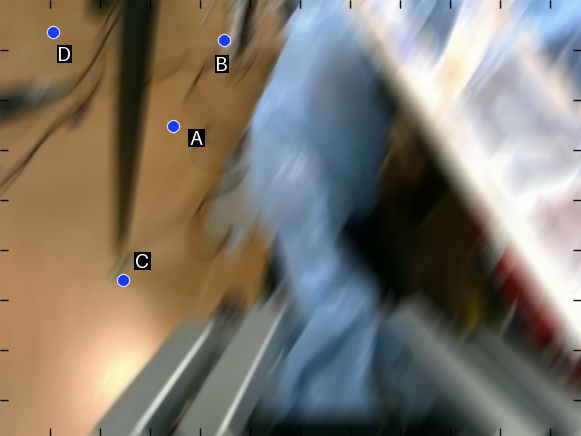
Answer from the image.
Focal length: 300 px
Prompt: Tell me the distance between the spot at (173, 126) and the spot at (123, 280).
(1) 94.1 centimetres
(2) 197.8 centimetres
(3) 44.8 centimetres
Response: 3

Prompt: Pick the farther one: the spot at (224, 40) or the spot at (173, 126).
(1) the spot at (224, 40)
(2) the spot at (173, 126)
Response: 1

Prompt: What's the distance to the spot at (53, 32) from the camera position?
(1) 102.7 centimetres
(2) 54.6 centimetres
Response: 1

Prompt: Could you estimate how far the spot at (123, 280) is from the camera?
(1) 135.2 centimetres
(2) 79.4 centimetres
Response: 2

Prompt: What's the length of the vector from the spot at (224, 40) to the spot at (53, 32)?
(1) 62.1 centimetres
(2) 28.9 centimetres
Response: 1

